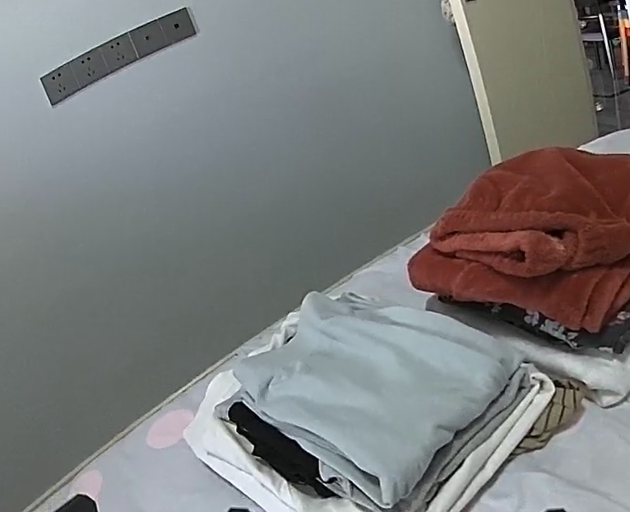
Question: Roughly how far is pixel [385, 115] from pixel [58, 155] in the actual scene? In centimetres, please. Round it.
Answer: 110 cm.

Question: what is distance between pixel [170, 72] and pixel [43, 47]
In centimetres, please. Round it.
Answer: 41 cm.

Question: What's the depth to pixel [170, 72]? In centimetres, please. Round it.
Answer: 145 cm.

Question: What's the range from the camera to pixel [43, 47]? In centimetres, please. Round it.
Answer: 125 cm.

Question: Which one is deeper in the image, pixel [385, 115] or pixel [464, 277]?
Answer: Pixel [385, 115].

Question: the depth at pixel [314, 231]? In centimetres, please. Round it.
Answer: 176 cm.

